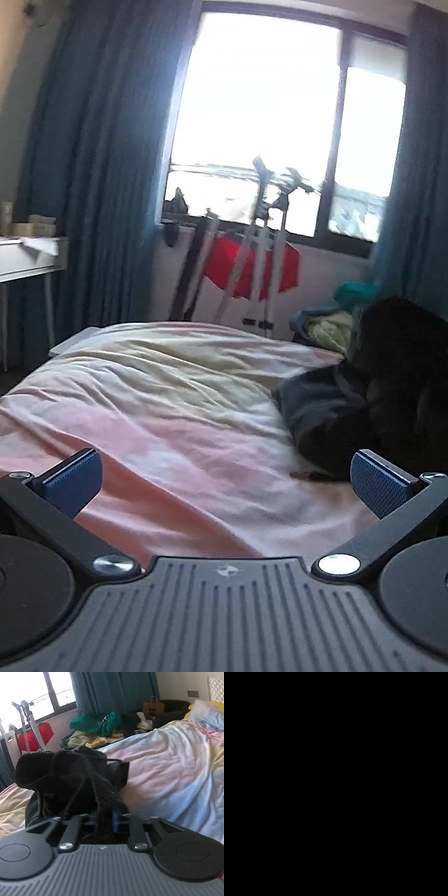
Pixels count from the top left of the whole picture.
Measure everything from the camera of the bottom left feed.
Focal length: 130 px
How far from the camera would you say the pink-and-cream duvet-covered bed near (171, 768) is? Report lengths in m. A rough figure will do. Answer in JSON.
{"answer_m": 0.40}
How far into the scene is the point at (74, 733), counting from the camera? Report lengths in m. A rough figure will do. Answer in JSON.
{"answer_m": 1.33}
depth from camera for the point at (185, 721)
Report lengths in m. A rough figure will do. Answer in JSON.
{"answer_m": 0.70}
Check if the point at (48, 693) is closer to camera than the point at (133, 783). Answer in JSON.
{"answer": false}
